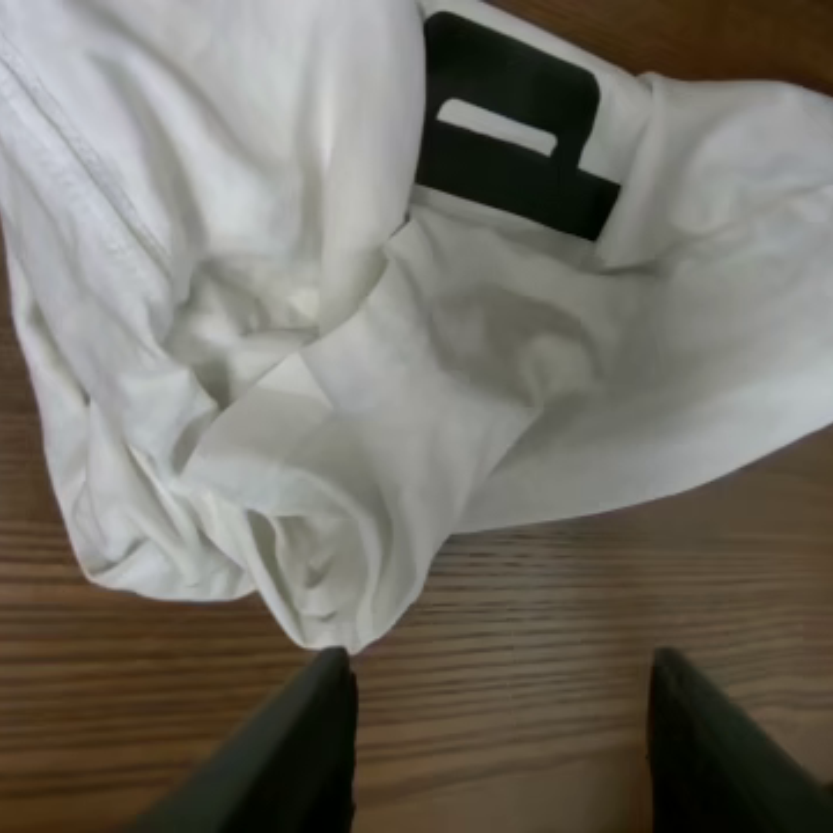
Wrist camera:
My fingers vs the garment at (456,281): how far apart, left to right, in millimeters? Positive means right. -16
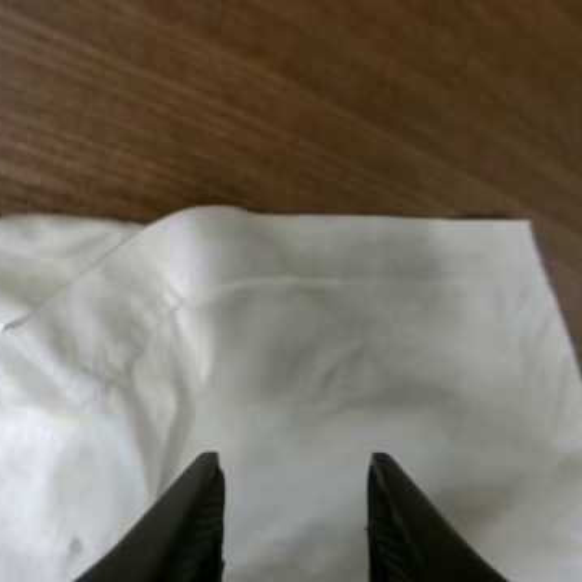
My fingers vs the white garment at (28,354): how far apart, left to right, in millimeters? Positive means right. -65
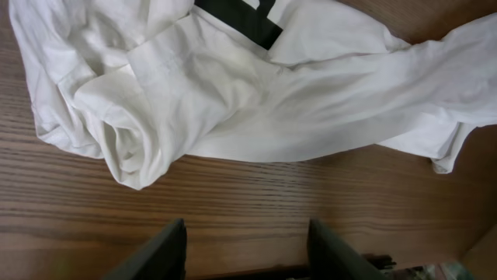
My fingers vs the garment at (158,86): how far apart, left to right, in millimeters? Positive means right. -57
